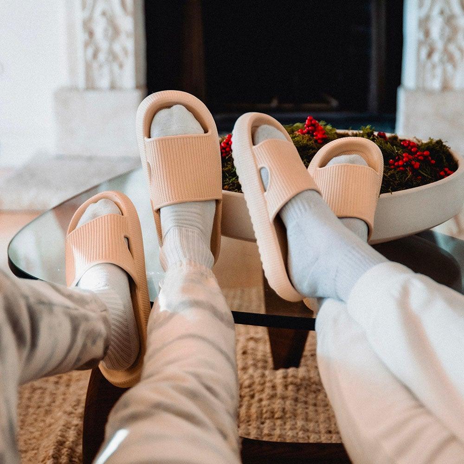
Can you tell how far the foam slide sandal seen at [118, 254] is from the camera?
105.4 cm
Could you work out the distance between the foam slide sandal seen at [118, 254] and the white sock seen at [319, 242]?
26.8 cm
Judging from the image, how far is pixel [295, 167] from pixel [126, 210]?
25.7 cm
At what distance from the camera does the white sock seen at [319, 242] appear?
100.5 cm
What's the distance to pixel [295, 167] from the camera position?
110.3 cm
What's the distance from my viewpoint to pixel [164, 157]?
119.0 cm
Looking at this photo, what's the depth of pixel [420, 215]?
106.9 cm
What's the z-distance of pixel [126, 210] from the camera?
115.9 cm
